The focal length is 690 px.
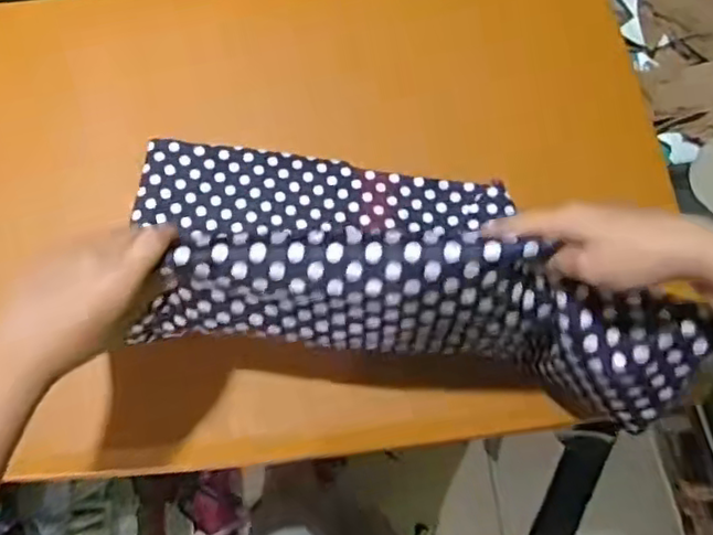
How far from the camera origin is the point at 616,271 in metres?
0.412

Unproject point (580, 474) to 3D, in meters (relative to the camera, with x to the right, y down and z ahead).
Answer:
(0.389, 0.355, 1.282)

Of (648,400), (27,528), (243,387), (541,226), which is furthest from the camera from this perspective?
(27,528)

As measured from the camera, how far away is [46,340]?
1.277 ft

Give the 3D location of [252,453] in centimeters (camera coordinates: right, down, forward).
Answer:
(-9.3, 16.1, 62.5)

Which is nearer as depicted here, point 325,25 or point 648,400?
point 648,400

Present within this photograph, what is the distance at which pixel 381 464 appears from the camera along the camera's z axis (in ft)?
4.229

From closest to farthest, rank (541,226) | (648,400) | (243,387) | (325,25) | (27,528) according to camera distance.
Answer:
(541,226) < (648,400) < (243,387) < (27,528) < (325,25)

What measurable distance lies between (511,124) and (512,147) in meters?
0.027

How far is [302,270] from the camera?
43.8 centimetres

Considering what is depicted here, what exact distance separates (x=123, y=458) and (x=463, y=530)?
2.836 ft

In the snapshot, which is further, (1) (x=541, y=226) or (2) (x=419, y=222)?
(2) (x=419, y=222)

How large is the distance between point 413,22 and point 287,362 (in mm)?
419

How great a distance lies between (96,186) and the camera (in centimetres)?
73.8

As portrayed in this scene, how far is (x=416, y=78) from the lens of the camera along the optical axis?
80.2cm

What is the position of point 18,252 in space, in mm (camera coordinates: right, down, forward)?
(-345, -18, 684)

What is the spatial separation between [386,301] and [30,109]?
47.8 cm

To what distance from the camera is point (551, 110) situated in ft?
2.441

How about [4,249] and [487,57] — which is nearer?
[4,249]

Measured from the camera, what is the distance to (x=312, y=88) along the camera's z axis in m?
0.823

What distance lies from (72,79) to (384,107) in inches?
14.24

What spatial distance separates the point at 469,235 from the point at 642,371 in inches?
6.03

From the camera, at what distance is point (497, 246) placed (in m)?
0.432
